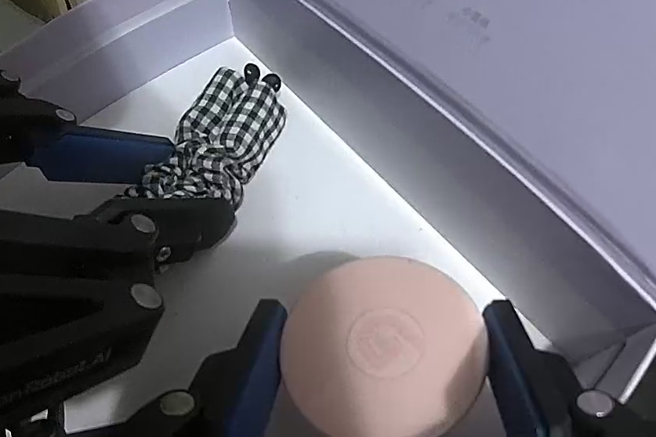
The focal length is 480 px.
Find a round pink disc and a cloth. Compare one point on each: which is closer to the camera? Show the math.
Round pink disc: at (385, 344), depth ≈ 10.5 cm
Cloth: at (228, 132), depth ≈ 17.0 cm
Compare the depths: 10.5 < 17.0
Closer: round pink disc
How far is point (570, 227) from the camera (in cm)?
11.4
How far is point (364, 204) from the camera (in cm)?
17.7
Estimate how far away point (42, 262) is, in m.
0.077
